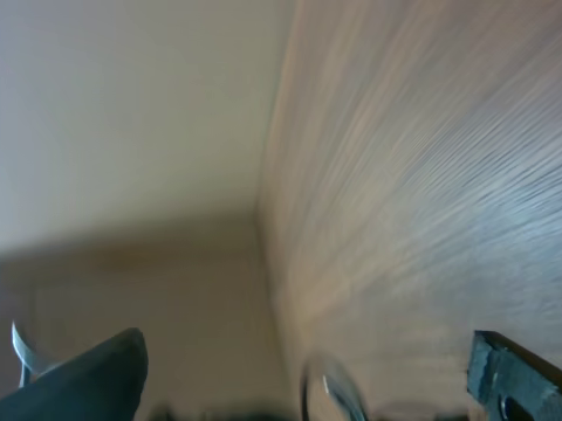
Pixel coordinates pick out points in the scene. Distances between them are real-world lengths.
How far is it from point [344, 305] over to point [467, 269]?
about 253 mm
From where the camera stands, is point [430, 170] or point [19, 150] closer?
point [430, 170]
Depth of point [344, 305] from the viewer?
about 470 mm
In this picture, how far from the camera is point [134, 268]?
about 1071 mm
